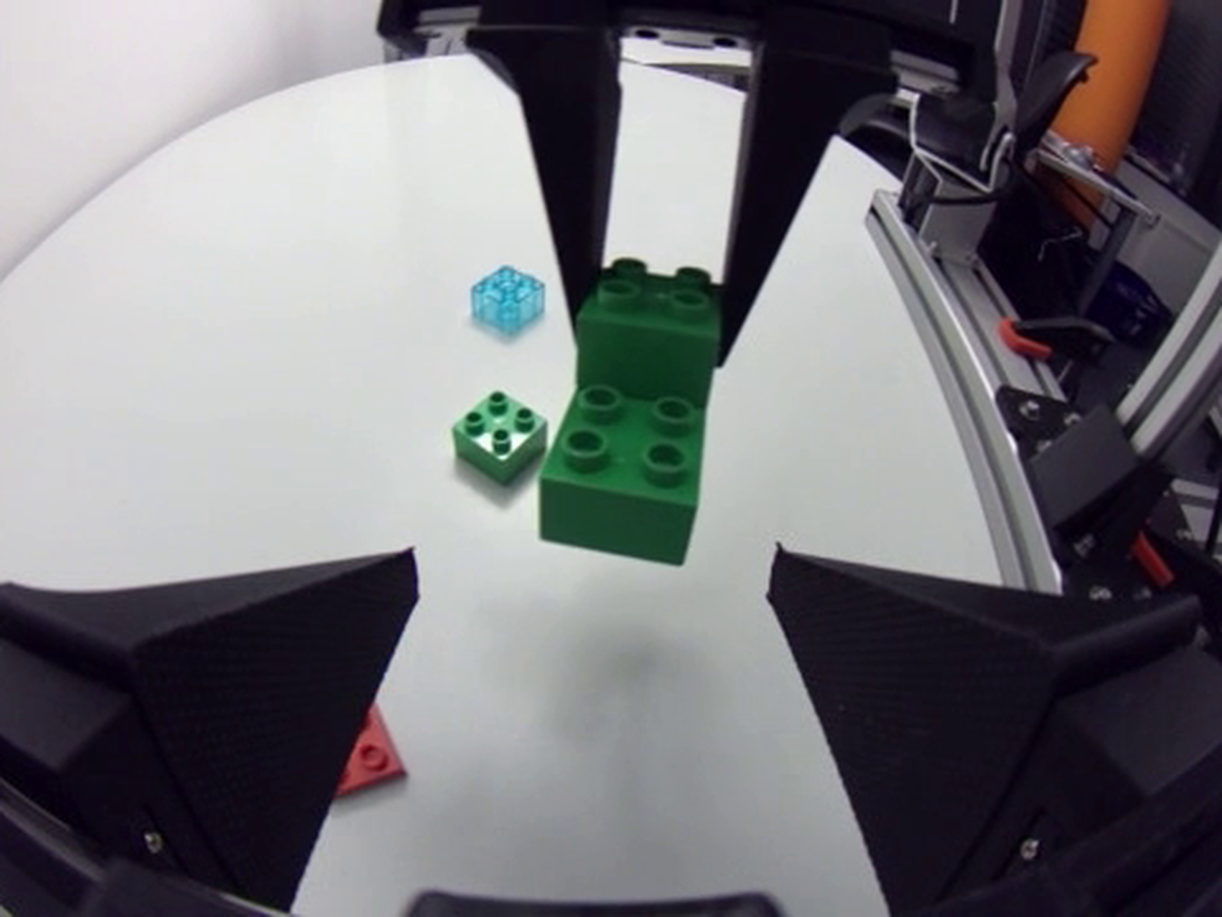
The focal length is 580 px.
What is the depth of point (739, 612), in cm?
22.3
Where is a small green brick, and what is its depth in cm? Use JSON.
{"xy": [500, 434], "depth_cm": 25.2}
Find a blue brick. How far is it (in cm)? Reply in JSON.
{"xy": [505, 296], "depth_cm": 32.4}
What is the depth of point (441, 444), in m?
0.272
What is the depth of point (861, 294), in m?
0.399
